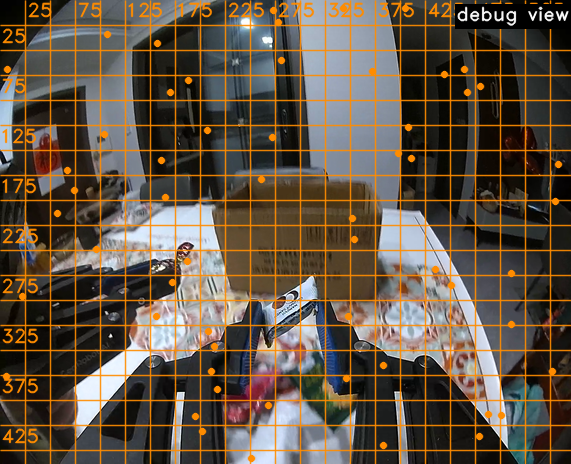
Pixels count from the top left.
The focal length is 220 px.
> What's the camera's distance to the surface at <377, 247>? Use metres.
0.27
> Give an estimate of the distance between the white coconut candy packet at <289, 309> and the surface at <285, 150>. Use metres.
1.50
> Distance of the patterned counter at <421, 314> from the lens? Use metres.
0.29
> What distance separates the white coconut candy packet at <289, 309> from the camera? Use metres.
0.12
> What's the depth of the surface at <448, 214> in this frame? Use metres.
2.26
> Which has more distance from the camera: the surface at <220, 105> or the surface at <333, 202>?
surface at <220, 105>
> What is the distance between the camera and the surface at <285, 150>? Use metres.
1.44
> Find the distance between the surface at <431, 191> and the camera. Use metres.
2.92
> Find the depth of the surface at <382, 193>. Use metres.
1.34
